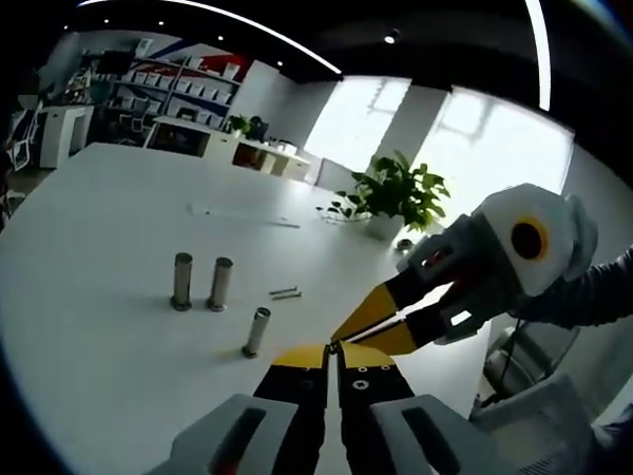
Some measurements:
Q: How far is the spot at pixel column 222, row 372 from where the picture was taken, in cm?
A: 17.2 centimeters
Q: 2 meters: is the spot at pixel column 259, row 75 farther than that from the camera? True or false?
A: true
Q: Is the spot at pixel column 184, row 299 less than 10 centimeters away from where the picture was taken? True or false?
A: false
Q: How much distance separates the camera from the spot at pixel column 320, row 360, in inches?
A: 3.5 inches
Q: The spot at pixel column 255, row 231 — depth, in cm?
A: 47.7 centimeters
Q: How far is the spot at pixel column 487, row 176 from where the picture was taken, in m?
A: 1.935 meters
